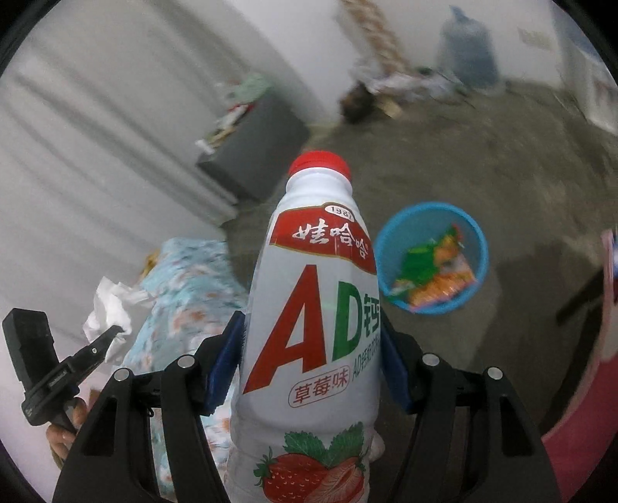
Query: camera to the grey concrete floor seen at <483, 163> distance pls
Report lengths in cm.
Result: Looks like 62.7 centimeters.
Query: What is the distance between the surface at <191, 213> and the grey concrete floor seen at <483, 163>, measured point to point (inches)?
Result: They're about 57.5 inches apart.
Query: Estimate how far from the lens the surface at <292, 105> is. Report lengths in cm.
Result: Estimated at 125.3 centimeters.
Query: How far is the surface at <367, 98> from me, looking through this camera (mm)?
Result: I'd say 1029 millimeters.
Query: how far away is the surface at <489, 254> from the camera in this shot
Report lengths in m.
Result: Its depth is about 0.519 meters.
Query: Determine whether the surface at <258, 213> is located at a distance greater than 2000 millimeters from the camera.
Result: No
